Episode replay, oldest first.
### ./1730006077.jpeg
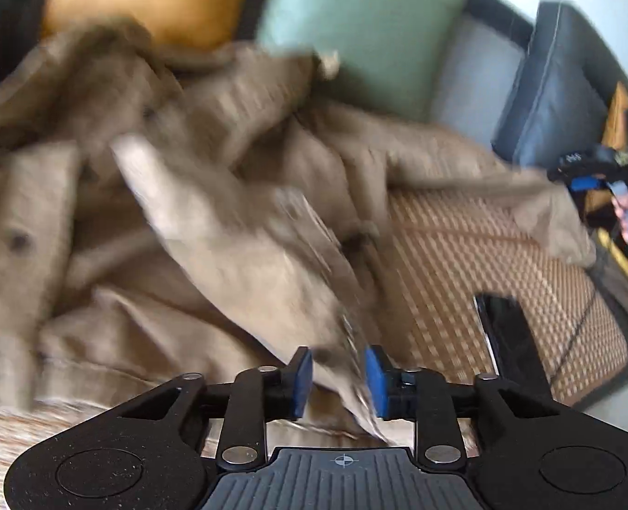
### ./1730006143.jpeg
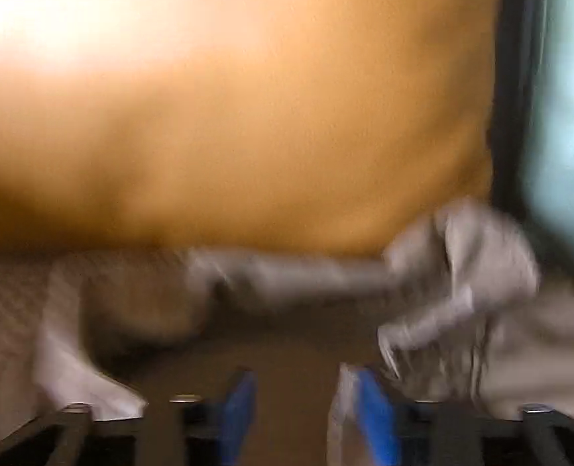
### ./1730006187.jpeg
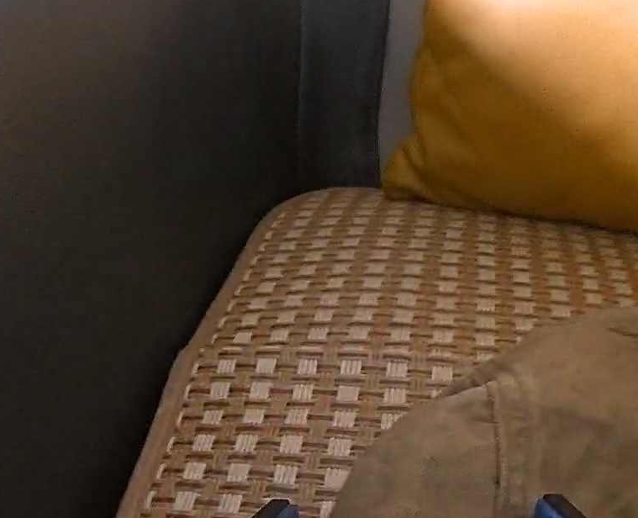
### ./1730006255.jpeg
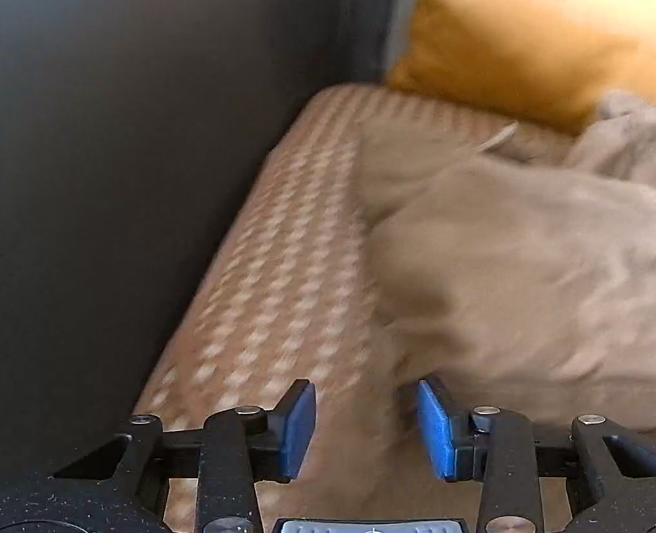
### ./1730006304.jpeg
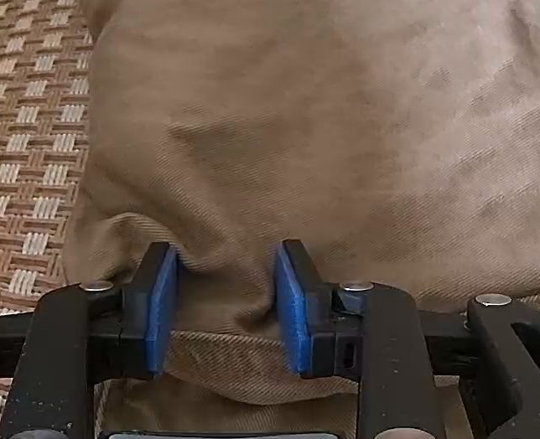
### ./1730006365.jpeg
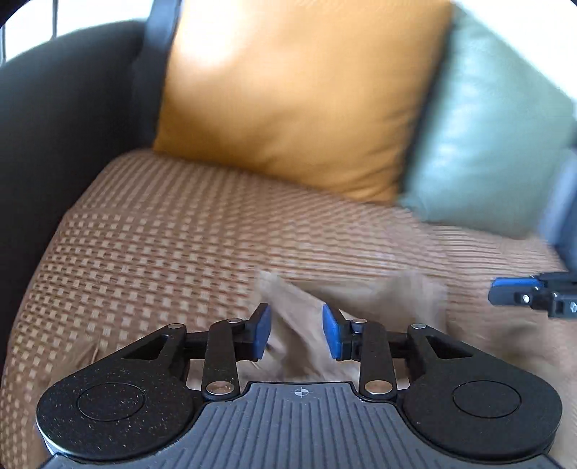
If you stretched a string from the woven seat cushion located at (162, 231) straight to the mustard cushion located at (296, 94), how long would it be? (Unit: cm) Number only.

24.2

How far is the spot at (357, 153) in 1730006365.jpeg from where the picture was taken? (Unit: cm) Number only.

36.5

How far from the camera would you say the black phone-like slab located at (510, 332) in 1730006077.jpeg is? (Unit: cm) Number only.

33.6

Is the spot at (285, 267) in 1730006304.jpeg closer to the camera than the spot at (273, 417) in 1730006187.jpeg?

Yes.

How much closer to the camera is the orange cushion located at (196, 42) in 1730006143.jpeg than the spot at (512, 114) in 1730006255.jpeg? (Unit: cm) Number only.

22.1

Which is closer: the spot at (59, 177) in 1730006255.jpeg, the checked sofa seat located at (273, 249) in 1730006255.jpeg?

spot at (59, 177) in 1730006255.jpeg

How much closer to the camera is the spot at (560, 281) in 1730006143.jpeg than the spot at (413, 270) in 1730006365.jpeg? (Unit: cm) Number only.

8.5

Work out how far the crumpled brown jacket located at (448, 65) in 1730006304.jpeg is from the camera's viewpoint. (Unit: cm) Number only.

16.6

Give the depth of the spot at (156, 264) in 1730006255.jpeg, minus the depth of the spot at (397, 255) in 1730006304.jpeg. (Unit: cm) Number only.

11.8

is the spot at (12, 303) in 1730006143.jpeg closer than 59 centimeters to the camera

Yes.

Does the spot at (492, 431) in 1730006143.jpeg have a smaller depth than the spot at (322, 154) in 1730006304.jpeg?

Yes.

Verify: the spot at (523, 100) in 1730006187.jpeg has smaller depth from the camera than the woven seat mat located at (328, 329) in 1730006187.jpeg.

No.

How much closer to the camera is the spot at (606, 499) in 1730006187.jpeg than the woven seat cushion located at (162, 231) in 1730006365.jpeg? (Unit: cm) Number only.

13.9

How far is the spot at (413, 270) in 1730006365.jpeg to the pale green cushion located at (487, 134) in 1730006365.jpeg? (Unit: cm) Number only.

26.7

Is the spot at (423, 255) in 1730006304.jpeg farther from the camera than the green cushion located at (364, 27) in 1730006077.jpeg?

No.

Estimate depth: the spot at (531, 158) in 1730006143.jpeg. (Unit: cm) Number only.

31.0

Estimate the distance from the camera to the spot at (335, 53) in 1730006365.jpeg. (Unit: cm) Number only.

27.7

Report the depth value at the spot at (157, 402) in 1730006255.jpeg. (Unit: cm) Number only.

21.7

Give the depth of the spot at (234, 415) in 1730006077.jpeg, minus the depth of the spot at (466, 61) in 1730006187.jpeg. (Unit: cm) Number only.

-26.9

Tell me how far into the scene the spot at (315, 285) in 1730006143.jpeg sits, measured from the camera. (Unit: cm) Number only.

23.9

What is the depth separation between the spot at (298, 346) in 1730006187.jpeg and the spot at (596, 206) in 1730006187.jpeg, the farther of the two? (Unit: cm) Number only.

8.8

